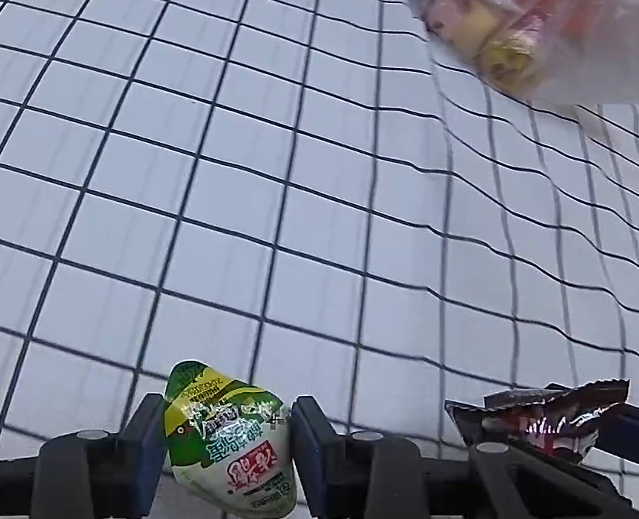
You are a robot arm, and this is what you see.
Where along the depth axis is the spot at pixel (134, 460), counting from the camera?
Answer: around 9.8 cm
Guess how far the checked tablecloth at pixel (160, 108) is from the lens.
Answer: around 28.6 cm
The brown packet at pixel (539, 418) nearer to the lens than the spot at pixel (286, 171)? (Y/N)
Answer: Y
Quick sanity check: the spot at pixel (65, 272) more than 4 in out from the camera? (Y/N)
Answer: Y
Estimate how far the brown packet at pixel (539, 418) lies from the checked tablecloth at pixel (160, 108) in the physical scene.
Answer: around 23.2 cm
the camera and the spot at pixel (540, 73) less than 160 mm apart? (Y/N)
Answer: N
